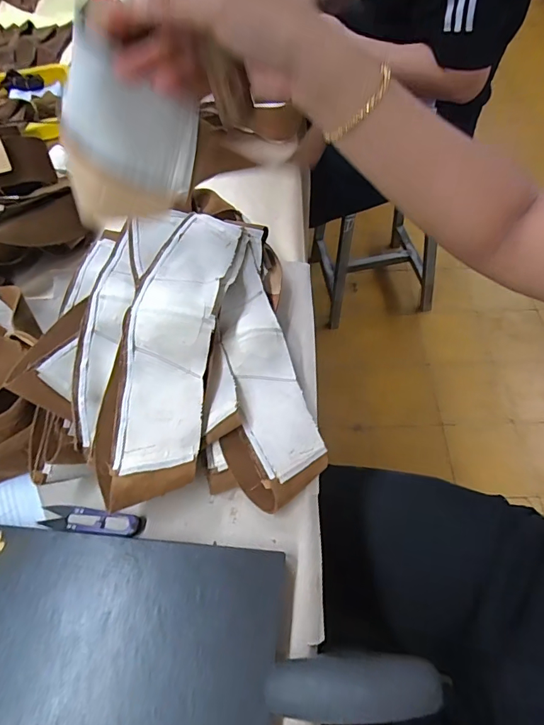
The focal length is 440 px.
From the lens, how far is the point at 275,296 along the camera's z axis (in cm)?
54.2

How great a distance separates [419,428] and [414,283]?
1.728ft

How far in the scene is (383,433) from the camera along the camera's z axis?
1.21 meters

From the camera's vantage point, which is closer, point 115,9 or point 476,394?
point 115,9

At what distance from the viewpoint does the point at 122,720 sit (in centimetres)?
35.2

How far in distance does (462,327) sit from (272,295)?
1.02 metres

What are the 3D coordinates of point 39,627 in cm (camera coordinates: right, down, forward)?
(-18.6, 21.2, 38.6)

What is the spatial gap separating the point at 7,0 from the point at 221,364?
1.39 m

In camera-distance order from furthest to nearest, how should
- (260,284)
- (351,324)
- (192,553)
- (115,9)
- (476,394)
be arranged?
1. (351,324)
2. (476,394)
3. (260,284)
4. (192,553)
5. (115,9)

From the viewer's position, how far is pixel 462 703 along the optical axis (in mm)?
429

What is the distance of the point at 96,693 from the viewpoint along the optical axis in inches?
14.21

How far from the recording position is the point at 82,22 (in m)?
0.25

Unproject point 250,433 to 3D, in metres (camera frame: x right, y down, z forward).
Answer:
(-0.021, 0.070, 0.454)

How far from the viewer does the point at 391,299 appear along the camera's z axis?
1.45 metres

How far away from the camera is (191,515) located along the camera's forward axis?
44.4cm

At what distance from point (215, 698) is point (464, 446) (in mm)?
1012

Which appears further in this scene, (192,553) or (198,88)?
(192,553)

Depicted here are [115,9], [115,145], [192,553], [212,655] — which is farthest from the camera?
[192,553]

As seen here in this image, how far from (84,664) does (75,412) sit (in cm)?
19.9

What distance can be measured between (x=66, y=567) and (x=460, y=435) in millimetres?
1064

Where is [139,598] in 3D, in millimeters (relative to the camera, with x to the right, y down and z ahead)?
(-109, 193, 389)

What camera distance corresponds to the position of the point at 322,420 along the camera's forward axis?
1.20 m

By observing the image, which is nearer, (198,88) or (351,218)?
(198,88)
